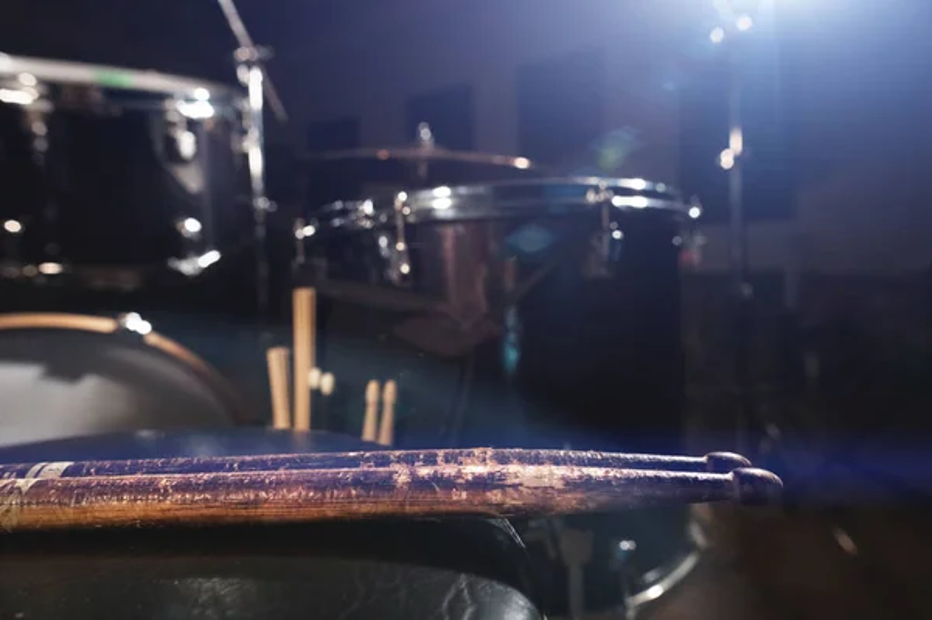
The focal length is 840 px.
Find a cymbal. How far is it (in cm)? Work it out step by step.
Pixel: (424, 156)
Endpoints: (306, 156), (536, 165)
Span in pixels = sqrt((536 - 306)^2 + (165 - 156)^2) = 230 px
Actual span ≈ 33.1 cm
Distance from the camera = focal length * actual span / span in pixels = 840 * 33.1 / 230 = 120.9 cm
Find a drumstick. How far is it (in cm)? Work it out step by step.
Pixel: (303, 355)
Endpoints: (302, 429), (303, 289)
Span in pixels = sqrt((303 - 302)^2 + (429 - 289)^2) = 140 px
Actual span ≈ 16.4 cm
Distance from the camera = focal length * actual span / span in pixels = 840 * 16.4 / 140 = 98.4 cm
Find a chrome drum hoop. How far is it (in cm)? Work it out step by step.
Pixel: (500, 202)
Endpoints: (295, 230), (696, 202)
Span in pixels = sqrt((696 - 295)^2 + (230 - 202)^2) = 402 px
Actual span ≈ 38.3 cm
Distance from the camera = focal length * actual span / span in pixels = 840 * 38.3 / 402 = 80.0 cm
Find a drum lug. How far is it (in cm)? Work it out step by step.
Pixel: (399, 244)
Endpoints: (399, 285), (401, 191)
Span in pixels = sqrt((401 - 399)^2 + (285 - 191)^2) = 94 px
Actual span ≈ 9.0 cm
Distance from the camera = focal length * actual span / span in pixels = 840 * 9.0 / 94 = 80.4 cm
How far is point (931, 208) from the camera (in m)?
1.006
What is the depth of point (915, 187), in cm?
103.8
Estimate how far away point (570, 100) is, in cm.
161.2
